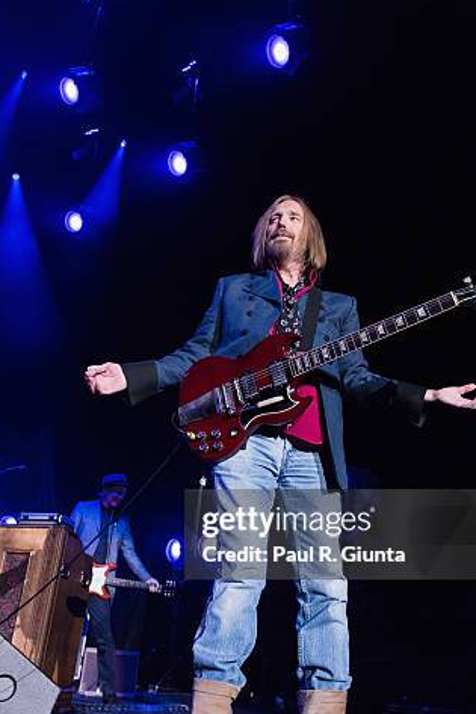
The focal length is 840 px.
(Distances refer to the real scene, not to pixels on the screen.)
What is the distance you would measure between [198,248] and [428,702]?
544 centimetres

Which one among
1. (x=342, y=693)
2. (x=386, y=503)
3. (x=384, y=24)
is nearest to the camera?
(x=342, y=693)

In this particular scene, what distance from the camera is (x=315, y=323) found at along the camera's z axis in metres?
3.05

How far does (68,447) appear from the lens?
11427mm

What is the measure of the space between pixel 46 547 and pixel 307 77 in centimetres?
470

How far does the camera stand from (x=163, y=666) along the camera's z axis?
10013mm

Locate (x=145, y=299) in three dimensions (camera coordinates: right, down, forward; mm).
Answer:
(-1160, -722, 10574)

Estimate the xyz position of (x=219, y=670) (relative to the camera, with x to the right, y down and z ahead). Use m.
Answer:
(-0.06, 0.99, 2.60)

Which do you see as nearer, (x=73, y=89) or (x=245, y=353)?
(x=245, y=353)

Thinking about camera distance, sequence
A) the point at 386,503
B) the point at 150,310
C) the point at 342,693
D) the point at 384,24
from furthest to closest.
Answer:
the point at 150,310
the point at 386,503
the point at 384,24
the point at 342,693

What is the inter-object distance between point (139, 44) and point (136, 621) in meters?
6.13

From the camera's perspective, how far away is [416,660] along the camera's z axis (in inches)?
287

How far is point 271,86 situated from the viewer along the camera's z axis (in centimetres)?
775

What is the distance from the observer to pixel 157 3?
7.34 metres

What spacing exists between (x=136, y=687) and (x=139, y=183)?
18.4 feet

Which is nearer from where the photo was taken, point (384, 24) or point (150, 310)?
point (384, 24)

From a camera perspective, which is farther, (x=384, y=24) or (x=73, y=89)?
(x=73, y=89)

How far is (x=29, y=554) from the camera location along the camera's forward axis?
5316mm

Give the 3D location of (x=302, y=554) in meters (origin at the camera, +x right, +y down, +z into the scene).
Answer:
(0.21, 0.65, 2.74)

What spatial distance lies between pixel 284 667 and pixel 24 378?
519 centimetres

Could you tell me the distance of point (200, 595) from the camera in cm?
1003

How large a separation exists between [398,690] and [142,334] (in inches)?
215

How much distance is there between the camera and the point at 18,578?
5247 millimetres
